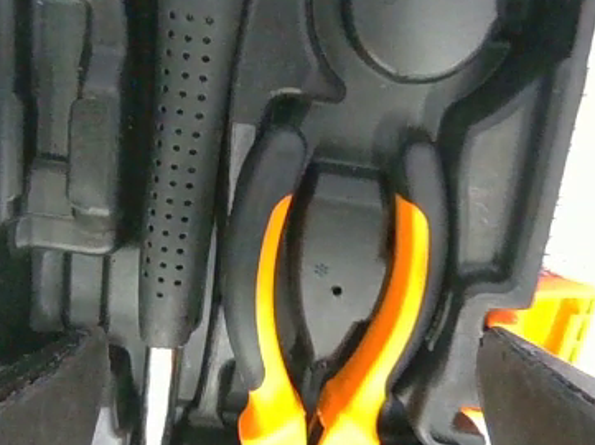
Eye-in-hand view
Taking the orange latch @ (552, 313) as reference, the orange-handled pliers @ (365, 381) appears on the left side in the photo.
Along the image's vertical axis, the orange-handled pliers @ (365, 381) is displaced from the orange latch @ (552, 313) in this direction: down.
